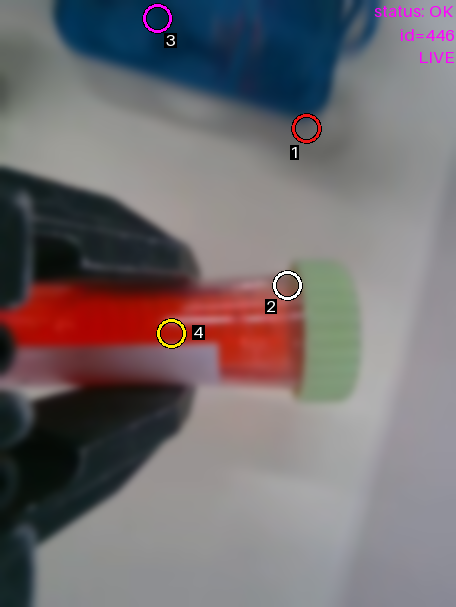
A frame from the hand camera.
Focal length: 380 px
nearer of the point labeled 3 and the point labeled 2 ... the point labeled 2
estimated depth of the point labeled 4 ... 3.1 inches
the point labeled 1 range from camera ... 7.5 inches
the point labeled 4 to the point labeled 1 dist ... 6.1 inches
